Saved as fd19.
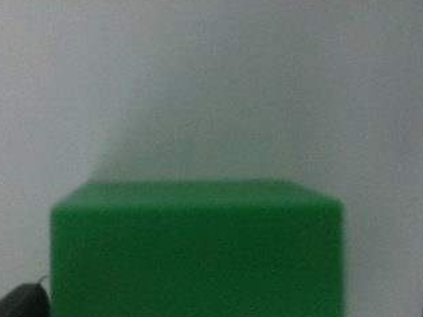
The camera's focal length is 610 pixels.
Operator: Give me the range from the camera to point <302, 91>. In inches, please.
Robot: Around 7.0 in.
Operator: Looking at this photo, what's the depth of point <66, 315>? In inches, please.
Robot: 4.2 in, roughly.
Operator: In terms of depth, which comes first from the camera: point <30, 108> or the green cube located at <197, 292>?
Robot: The green cube located at <197, 292> is nearer.
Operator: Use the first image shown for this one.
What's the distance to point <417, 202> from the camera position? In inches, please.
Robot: Its depth is about 7.2 in.
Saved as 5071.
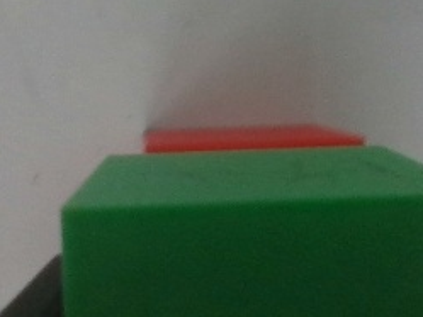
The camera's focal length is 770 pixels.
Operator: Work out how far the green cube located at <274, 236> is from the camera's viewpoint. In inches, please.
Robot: The camera is 3.9 in from the green cube located at <274, 236>.
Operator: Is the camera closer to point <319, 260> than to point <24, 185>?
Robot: Yes.
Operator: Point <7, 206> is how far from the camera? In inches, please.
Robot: The camera is 8.5 in from point <7, 206>.
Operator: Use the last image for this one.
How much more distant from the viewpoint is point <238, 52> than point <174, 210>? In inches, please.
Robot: 4.9 in, approximately.
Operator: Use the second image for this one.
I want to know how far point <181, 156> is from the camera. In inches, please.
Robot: It's about 7.6 in away.
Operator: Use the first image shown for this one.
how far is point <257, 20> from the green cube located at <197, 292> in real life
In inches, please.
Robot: roughly 3.7 in
